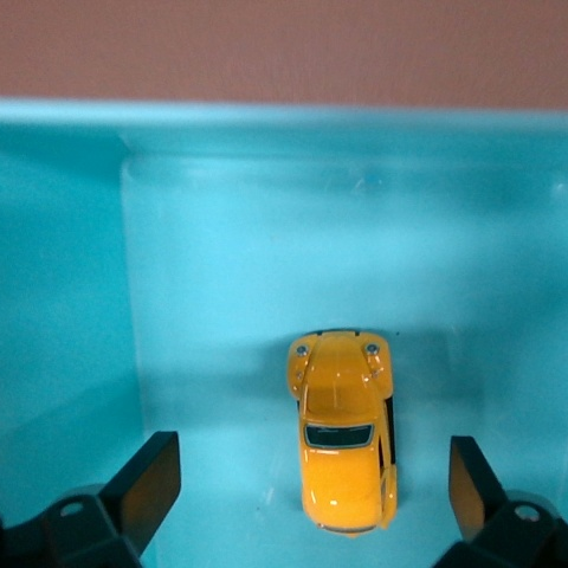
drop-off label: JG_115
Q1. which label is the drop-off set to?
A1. JG_115

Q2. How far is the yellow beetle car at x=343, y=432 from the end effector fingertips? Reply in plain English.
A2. From the end effector fingertips to the yellow beetle car at x=343, y=432 it is 35 mm.

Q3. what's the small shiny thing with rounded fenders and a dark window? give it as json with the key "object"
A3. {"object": "toy car"}

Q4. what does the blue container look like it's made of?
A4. plastic, it seems

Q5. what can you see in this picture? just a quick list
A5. toy car, blue bin, gripper fingers

